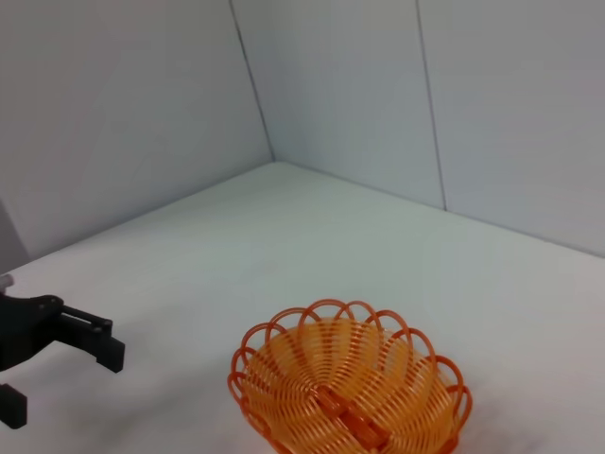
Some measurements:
Prompt: I want to know how far pixel x=359, y=150 is from the camera. Report lengths in cm. Roughly is fine. Number only.
Response: 72

Prompt: I want to know how far pixel x=281, y=163 is from the camera. Report lengths in cm. Roughly is fine. Number only.
Response: 94

Prompt: I want to know how far pixel x=487, y=162 is from the camera. Report lengths in cm. Roughly is fine. Number only.
Response: 55

